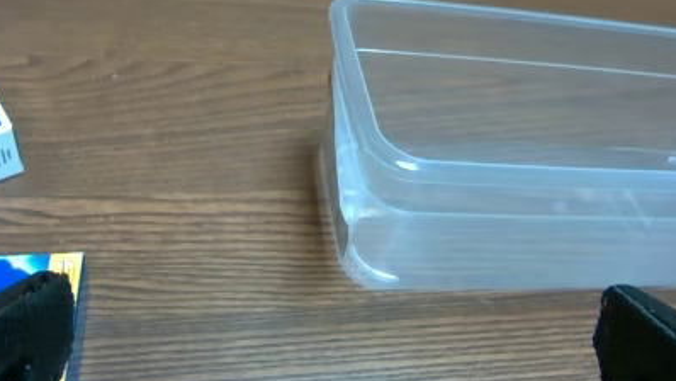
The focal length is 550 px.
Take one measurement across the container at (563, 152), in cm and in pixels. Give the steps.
Physical size ≈ 15.4 cm
Edge pixels: (596, 19), (596, 286)
Size in pixels = 286 − 19 = 267 px
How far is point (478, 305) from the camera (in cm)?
28.0
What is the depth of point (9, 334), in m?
0.078
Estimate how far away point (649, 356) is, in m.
0.080
